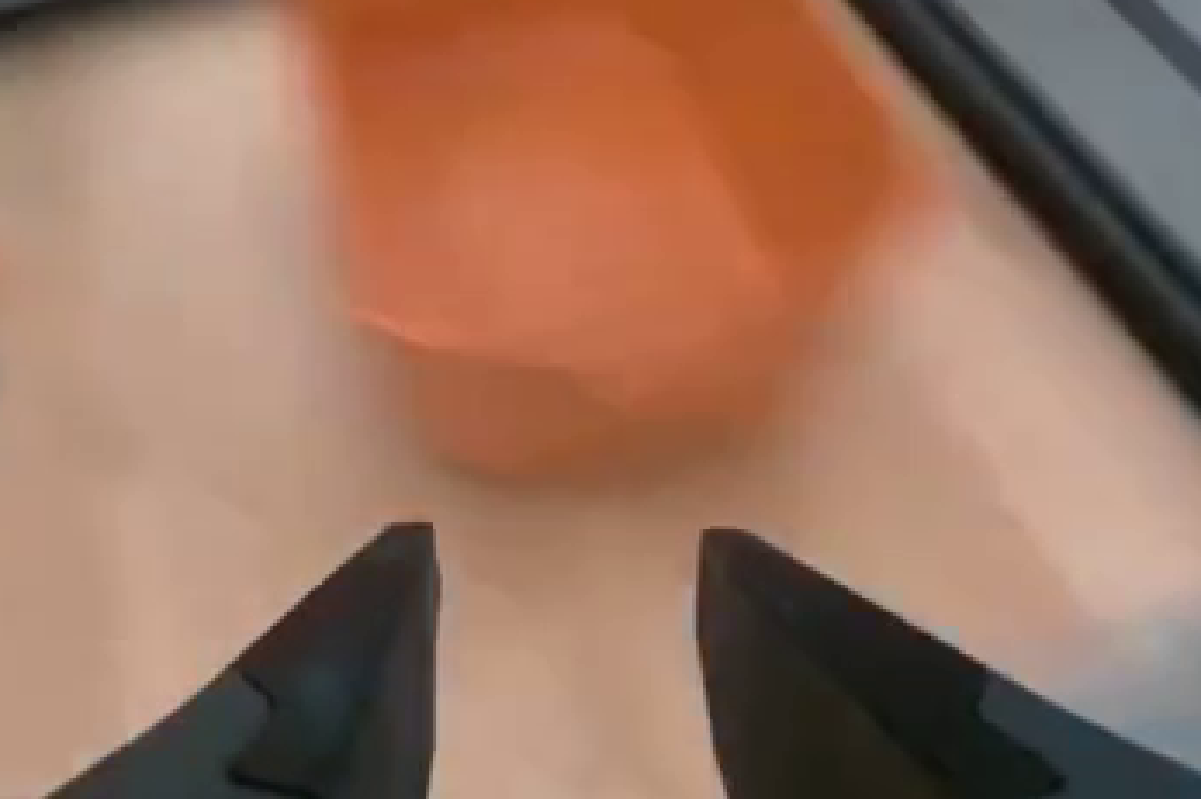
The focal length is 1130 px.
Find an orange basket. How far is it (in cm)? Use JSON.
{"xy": [624, 150], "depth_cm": 39.0}
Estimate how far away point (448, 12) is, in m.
0.399
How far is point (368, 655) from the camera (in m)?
0.076
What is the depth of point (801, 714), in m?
0.080
